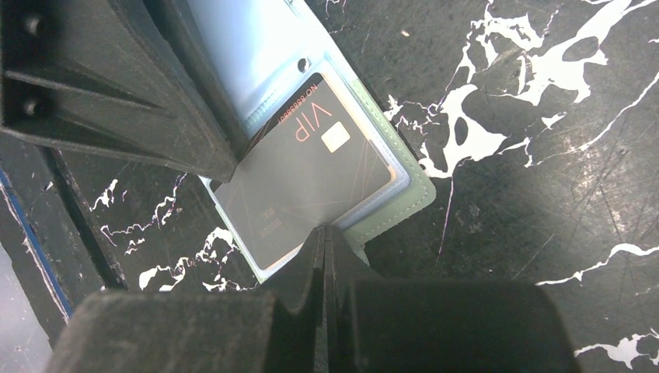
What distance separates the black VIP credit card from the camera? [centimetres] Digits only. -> 15
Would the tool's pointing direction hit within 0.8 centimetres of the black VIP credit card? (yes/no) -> No
